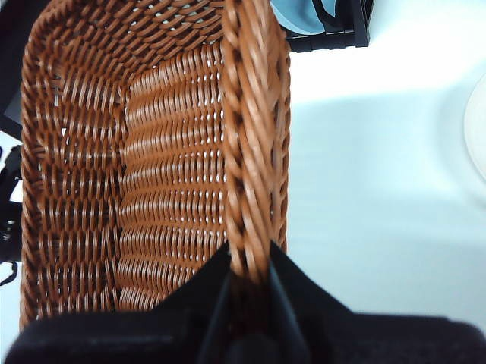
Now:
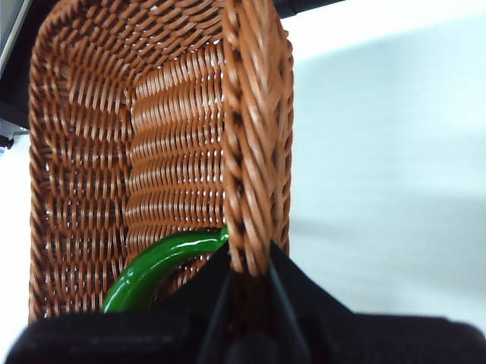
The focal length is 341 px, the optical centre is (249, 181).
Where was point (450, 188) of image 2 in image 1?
[352, 194]
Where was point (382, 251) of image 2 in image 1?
[302, 239]
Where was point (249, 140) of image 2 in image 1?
moved
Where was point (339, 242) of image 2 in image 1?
hidden
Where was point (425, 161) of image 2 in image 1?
[337, 175]
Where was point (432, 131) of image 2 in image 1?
[344, 154]
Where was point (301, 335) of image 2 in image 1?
on the gripper
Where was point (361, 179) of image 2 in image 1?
[291, 185]
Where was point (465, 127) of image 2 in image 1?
[365, 153]
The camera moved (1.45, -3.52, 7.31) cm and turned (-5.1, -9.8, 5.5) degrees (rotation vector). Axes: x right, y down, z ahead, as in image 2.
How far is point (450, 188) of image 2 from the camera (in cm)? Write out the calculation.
Match in image 1: (352, 194)
Lens distortion: small
With the camera's turn undone = (352, 194) rotated by (5.1, 9.8, -5.5) degrees = (419, 150)
Parallax in y = 150 - 188 = -38 px
Pixels from centre = 150 - 181 = -31 px
Depth = (focal length * move down - pixels from centre * move ahead) / parallax = (341 * (-3.52) - (-31) * 7.31) / (-38) = (-1200.32 - (-226.61)) / (-38) = -973.71 / (-38) = 25.6 cm
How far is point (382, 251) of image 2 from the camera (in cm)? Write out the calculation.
Match in image 1: (302, 239)
Lens distortion: small
With the camera's turn undone = (302, 239) rotated by (5.1, 9.8, -5.5) degrees = (367, 202)
Parallax in y = 202 - 251 = -49 px
Pixels from centre = 202 - 181 = 21 px
Depth = (focal length * move down - pixels from centre * move ahead) / parallax = (341 * (-3.52) - 21 * 7.31) / (-49) = (-1200.32 - 153.51) / (-49) = -1353.83 / (-49) = 27.6 cm
